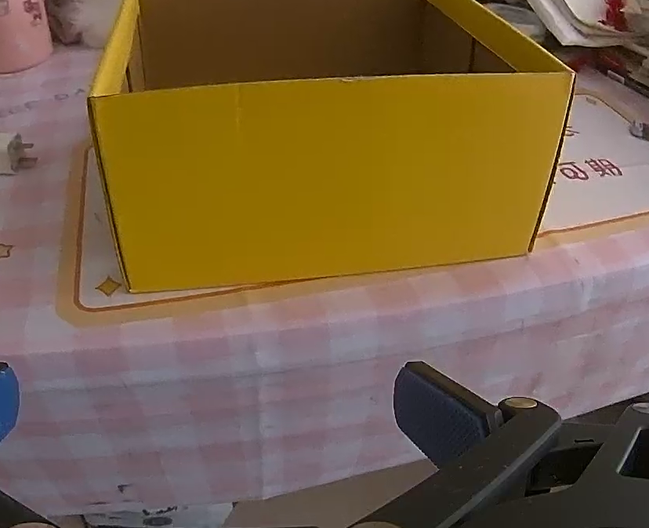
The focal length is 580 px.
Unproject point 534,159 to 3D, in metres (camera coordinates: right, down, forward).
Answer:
(0.115, -0.053, 0.298)

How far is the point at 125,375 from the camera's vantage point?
0.942 ft

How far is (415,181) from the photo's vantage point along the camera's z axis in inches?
11.39

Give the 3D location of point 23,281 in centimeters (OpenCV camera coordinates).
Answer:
(-17.2, 1.2, 30.6)

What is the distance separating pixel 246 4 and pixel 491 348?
30.0 cm

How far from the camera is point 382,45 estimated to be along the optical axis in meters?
0.45

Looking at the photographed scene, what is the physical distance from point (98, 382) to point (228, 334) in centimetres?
7.4

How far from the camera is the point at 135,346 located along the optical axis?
0.28 meters

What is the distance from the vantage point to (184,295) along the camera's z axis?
306 mm

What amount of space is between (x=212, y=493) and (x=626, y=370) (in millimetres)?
334

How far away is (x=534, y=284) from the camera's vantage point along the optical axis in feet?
1.08

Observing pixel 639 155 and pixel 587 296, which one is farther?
pixel 639 155

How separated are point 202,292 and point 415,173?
127mm

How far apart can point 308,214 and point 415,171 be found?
0.187 feet

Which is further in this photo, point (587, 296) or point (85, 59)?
point (85, 59)

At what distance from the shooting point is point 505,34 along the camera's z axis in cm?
32.5

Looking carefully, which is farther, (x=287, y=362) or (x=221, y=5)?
(x=221, y=5)

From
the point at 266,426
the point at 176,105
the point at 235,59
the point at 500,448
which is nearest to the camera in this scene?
the point at 500,448

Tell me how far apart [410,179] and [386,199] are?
16 mm

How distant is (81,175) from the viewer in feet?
1.29

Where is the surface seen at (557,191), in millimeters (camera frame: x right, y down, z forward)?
(173, -49, 404)

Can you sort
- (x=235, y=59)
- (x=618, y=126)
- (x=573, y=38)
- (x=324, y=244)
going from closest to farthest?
(x=324, y=244) < (x=235, y=59) < (x=618, y=126) < (x=573, y=38)

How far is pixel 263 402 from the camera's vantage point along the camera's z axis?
1.065ft
